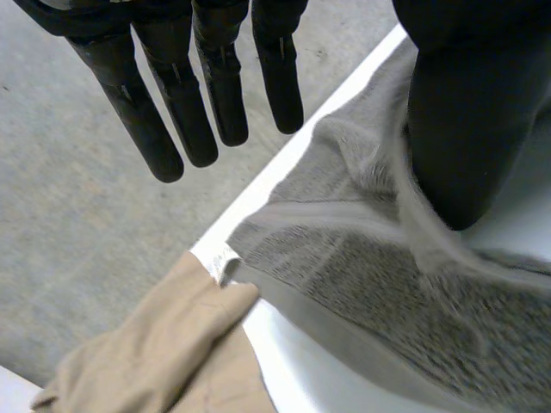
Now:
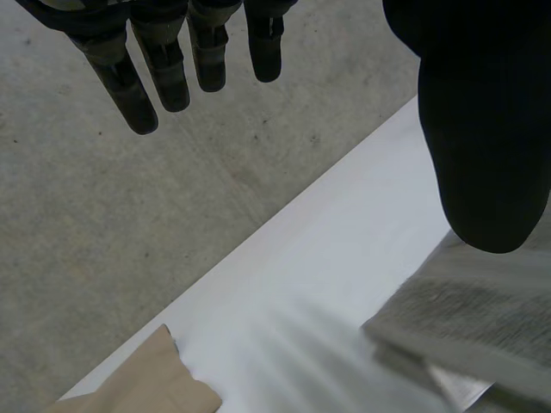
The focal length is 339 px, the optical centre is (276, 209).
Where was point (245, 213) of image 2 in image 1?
[259, 141]
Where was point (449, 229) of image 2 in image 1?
hidden
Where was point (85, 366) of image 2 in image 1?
[122, 312]
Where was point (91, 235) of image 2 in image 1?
[104, 180]
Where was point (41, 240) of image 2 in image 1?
[54, 190]
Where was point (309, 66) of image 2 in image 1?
out of view
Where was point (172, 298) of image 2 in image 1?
[197, 237]
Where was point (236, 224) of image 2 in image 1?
[251, 154]
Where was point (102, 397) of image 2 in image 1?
[139, 317]
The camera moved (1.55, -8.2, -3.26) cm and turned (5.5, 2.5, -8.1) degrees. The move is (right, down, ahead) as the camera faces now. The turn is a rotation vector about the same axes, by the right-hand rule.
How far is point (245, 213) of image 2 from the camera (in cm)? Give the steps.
Match in image 1: (259, 141)
Lens distortion: small
Without the rotation = (259, 141) rotated by (-5.5, -2.5, 8.1) degrees = (252, 171)
Parallax in y = 171 − 213 = -42 px
Pixels from centre = 171 − 209 = -38 px
Depth = (focal length × move down − pixels from centre × move ahead) ÷ parallax = (339 × (-8.2) − (-38) × (-3.26)) ÷ (-42) = (-2779.8 − 123.88) ÷ (-42) = -2903.68 ÷ (-42) = 69.1 cm
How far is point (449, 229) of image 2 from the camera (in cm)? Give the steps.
Match in image 1: hidden, so can't triangulate
Estimated depth ≈ 31.3 cm
